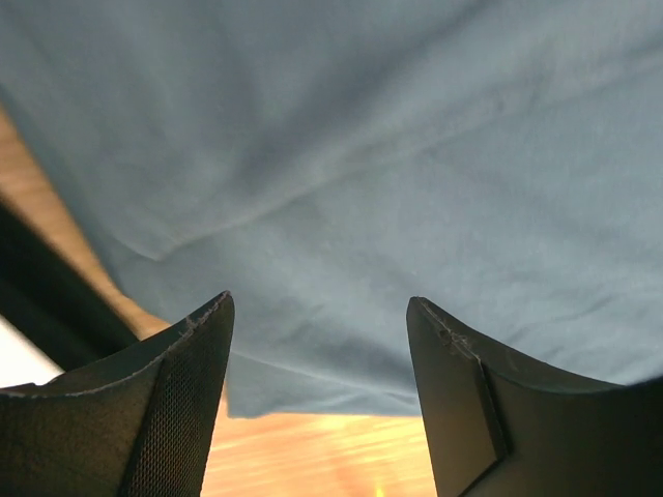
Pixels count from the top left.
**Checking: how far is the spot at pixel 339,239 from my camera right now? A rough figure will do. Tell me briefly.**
In this image, the depth of the spot at pixel 339,239 is roughly 21 centimeters.

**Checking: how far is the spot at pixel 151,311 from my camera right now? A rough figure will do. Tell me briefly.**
In this image, the depth of the spot at pixel 151,311 is roughly 22 centimeters.

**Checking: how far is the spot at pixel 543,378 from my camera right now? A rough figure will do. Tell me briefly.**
In this image, the depth of the spot at pixel 543,378 is roughly 7 centimeters.

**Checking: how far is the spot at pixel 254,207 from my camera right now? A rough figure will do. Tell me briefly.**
In this image, the depth of the spot at pixel 254,207 is roughly 19 centimeters.

